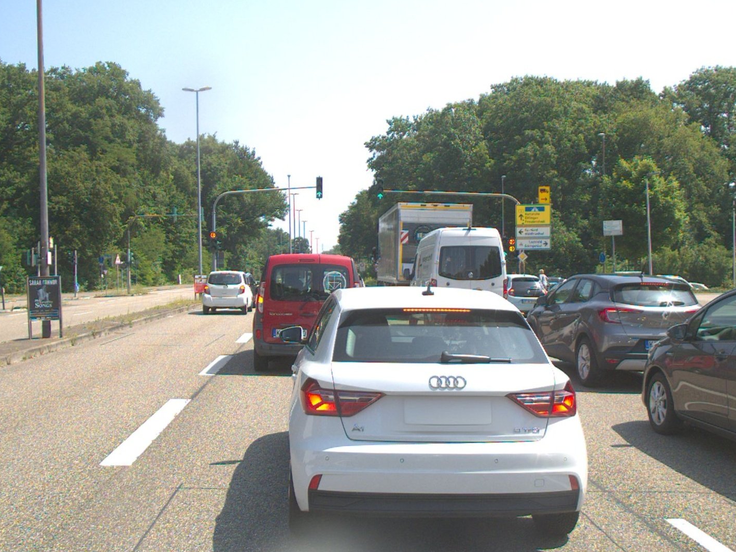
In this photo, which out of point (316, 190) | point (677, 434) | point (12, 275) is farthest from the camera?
point (12, 275)

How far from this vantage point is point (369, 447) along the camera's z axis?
439 centimetres

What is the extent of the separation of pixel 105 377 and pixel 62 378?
0.59 metres

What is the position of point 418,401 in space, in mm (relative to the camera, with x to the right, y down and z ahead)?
(266, 643, 4493)

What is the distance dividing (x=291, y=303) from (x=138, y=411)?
3.90 m

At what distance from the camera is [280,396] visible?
34.3 feet

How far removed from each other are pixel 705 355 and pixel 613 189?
43.4 m

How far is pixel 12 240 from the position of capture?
74.8 metres

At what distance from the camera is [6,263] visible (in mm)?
74668

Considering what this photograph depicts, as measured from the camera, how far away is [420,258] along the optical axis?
23790 mm

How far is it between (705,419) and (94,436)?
5.57 m

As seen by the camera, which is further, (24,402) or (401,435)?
(24,402)

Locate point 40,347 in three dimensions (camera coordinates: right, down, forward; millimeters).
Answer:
(-5955, 1242, 15044)

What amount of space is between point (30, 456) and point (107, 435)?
99 centimetres

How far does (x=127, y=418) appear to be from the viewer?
8726mm

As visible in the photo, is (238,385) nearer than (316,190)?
Yes

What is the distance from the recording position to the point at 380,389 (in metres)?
4.47

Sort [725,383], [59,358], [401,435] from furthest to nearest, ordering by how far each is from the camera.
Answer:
[59,358], [725,383], [401,435]

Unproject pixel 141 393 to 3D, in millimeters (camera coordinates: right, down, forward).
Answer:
(-2850, 1411, 10436)

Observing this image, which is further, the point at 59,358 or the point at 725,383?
the point at 59,358

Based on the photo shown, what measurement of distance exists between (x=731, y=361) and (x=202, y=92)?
37996mm

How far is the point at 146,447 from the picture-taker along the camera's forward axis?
24.0ft

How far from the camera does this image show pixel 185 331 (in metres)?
21.4
